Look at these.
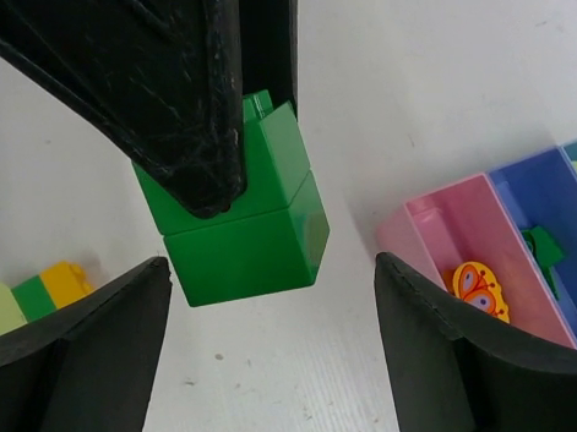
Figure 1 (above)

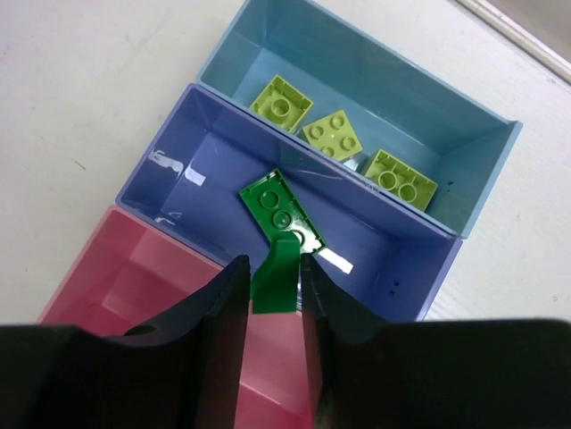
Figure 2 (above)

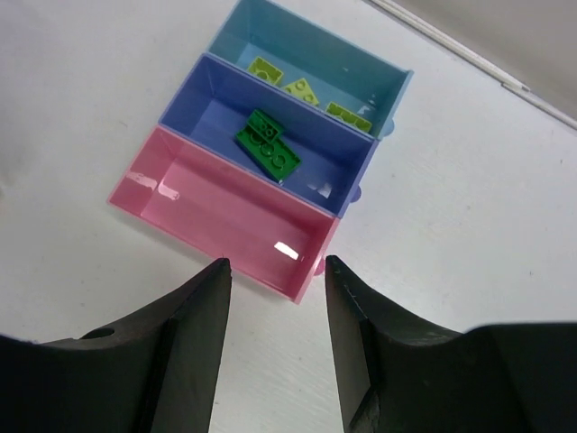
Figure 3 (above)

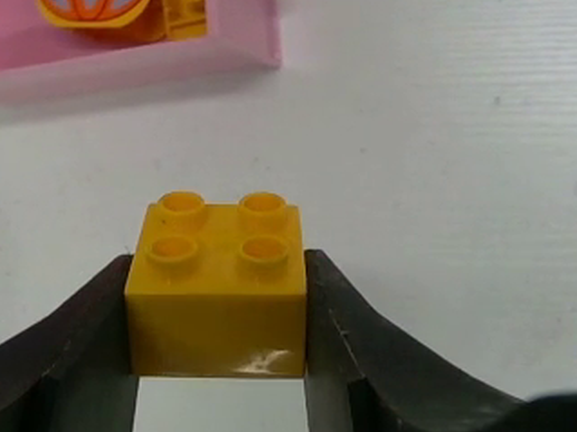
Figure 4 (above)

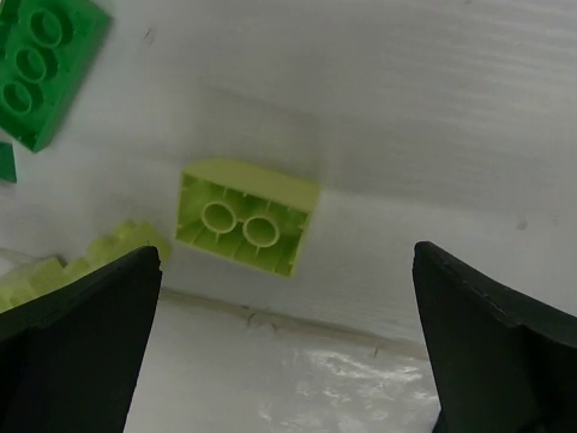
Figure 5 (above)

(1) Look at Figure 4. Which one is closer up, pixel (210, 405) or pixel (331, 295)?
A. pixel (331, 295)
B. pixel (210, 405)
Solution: A. pixel (331, 295)
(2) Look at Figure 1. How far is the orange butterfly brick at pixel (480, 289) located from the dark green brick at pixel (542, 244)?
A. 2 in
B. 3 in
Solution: B. 3 in
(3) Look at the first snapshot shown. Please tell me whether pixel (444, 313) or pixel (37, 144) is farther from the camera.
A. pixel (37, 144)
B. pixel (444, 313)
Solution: A. pixel (37, 144)
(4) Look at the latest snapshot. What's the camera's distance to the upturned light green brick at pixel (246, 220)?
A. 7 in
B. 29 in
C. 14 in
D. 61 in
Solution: A. 7 in
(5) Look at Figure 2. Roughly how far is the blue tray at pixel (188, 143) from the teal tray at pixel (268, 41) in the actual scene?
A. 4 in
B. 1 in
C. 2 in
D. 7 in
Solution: A. 4 in
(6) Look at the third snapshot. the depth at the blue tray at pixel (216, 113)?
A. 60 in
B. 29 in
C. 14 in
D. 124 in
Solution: C. 14 in
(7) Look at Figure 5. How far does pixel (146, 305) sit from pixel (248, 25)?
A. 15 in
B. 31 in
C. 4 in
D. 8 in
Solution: C. 4 in
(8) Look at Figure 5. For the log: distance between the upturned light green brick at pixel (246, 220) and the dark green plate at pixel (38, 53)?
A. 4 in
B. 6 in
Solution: A. 4 in
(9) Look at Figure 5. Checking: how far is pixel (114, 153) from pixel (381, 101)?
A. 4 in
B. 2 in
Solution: A. 4 in
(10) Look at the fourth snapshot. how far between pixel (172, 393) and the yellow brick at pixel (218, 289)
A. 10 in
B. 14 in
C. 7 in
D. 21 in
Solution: A. 10 in
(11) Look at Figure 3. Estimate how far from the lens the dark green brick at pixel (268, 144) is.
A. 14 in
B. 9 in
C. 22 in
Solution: A. 14 in
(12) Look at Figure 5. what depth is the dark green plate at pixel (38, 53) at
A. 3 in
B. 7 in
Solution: B. 7 in
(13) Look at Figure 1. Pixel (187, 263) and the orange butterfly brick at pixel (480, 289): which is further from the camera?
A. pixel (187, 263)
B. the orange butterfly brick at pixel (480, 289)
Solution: B. the orange butterfly brick at pixel (480, 289)
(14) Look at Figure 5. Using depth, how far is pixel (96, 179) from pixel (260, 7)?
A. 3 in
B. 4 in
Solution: B. 4 in
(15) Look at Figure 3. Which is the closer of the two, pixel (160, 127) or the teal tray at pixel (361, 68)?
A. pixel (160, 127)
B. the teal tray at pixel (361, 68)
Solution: A. pixel (160, 127)
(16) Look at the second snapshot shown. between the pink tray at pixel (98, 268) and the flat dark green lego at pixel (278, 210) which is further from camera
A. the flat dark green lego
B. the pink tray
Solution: A. the flat dark green lego
